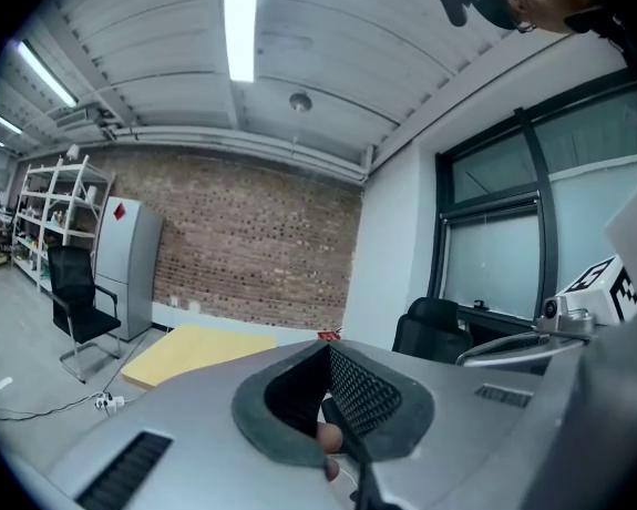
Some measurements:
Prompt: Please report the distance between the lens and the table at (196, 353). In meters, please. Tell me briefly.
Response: Looks like 0.58 metres.

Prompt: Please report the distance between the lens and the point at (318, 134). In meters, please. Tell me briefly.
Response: Looks like 1.87 metres.

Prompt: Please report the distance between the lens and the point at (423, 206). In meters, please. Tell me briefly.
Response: Looks like 1.27 metres.

